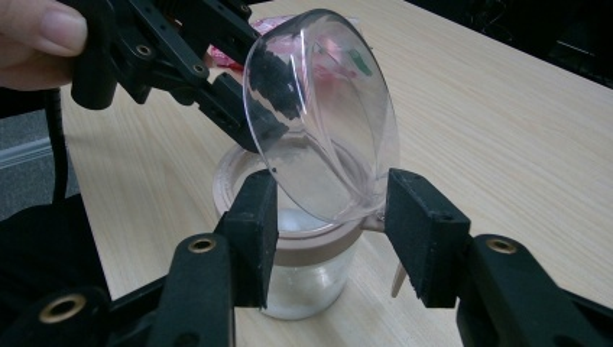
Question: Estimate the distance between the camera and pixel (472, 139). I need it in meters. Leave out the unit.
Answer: 0.328

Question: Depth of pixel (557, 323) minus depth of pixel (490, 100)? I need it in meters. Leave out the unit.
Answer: -0.335

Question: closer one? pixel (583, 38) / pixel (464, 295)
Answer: pixel (464, 295)

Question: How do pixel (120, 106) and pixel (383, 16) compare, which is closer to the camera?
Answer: pixel (120, 106)

